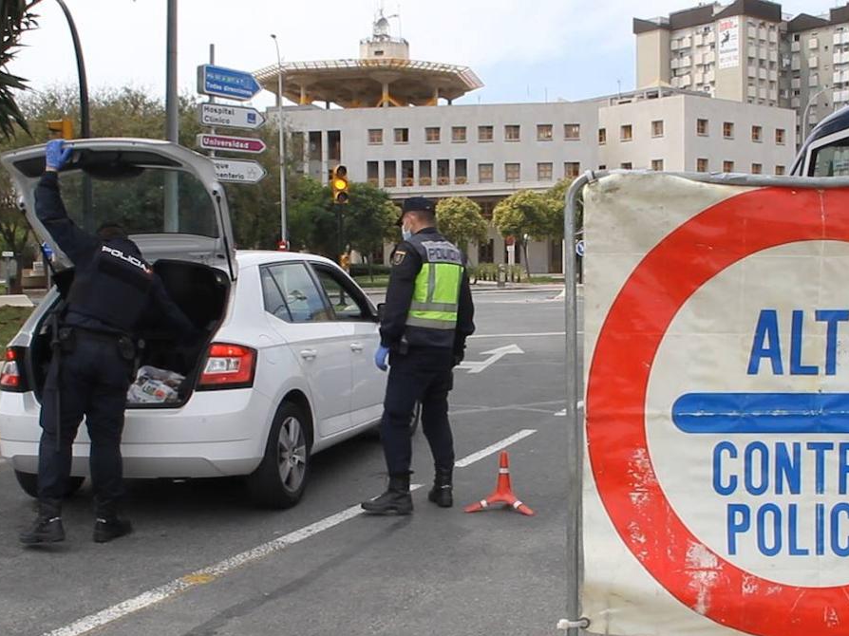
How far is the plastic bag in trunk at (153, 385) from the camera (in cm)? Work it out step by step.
Opposite edges: (130, 385), (181, 385)
Actual size ≈ 31.1 cm
Size in pixels = 181 - 130 = 51 px
Focal length ≈ 1030 px
Depth = focal length × actual size / size in pixels = 1030 × 31.1 / 51 = 628.1 cm
